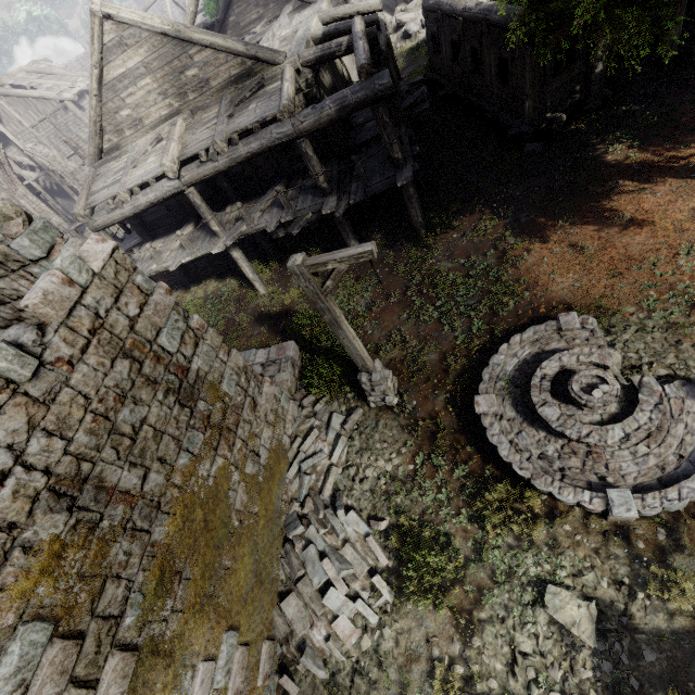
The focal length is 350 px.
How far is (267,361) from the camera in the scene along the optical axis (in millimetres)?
11156

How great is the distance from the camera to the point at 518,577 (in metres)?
6.19

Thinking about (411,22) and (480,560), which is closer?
(480,560)

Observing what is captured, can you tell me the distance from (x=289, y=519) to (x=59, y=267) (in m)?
6.71

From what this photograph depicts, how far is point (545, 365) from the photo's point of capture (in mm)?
7270

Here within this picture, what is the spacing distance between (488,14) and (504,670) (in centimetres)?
1722

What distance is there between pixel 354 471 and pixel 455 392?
316cm

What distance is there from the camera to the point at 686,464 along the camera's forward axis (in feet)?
18.9

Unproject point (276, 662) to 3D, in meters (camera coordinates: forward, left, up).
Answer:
(7.04, 1.44, -6.39)

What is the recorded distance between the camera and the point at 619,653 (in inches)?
206

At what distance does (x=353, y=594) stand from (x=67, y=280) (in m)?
7.46

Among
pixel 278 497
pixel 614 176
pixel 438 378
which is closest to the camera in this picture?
pixel 278 497

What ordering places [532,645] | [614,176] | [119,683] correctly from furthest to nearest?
[614,176] > [532,645] > [119,683]

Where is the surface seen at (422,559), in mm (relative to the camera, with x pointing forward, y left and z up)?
(6633, -1441, -4052)

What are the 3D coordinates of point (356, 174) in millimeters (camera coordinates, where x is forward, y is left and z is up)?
(11586, -308, 5775)

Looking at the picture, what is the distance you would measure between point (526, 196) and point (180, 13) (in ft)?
238

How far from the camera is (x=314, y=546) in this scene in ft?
24.8

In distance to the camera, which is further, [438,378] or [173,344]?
[438,378]

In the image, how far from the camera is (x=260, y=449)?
7910 mm

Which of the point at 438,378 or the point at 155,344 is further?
the point at 438,378

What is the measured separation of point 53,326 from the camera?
4547 mm

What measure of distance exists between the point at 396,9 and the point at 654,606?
3257 centimetres

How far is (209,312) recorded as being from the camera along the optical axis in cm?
1559
